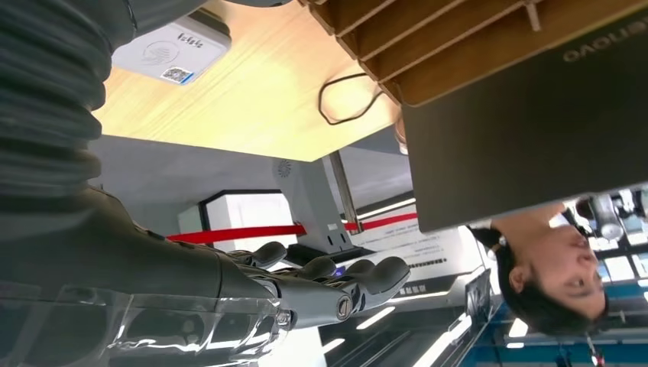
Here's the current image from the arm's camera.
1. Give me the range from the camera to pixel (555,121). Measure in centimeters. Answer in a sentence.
I'd estimate 26.4 cm.
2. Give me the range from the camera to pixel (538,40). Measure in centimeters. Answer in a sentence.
I'd estimate 21.5 cm.
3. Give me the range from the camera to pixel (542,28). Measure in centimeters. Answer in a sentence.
I'd estimate 21.4 cm.
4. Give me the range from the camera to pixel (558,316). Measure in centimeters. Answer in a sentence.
I'd estimate 63.9 cm.
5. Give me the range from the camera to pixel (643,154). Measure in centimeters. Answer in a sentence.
I'd estimate 22.2 cm.
